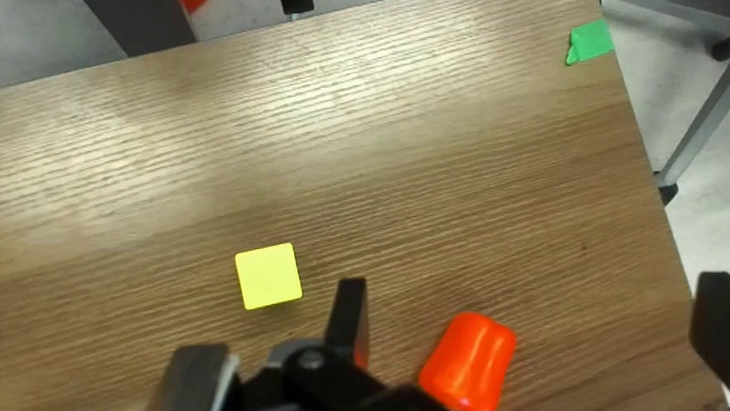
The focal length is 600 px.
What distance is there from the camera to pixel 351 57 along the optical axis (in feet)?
1.312

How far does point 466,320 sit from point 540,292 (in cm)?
6.7

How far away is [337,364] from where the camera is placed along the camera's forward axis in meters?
0.113

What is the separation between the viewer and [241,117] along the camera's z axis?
1.272 ft

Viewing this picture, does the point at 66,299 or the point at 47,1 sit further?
the point at 47,1

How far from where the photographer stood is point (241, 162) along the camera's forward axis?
1.263 feet

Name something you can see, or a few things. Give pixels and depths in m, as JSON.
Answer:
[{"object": "table", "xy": [433, 176], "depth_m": 0.398}]

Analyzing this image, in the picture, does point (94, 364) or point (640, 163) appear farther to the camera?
point (640, 163)

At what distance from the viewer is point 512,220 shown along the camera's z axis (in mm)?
401

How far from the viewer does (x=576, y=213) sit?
407 millimetres

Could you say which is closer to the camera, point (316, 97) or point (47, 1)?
point (316, 97)

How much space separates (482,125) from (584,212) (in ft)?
0.308

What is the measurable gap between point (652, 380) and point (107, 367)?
0.353 meters

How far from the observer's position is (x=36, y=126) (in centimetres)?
37.3

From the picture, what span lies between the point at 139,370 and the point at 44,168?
129 millimetres

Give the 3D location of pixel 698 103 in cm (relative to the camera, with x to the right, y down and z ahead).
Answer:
(68.4, -21.0, 118.5)

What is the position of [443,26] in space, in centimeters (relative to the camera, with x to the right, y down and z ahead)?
(5.4, -12.0, 41.0)

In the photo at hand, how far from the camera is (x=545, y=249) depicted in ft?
1.319
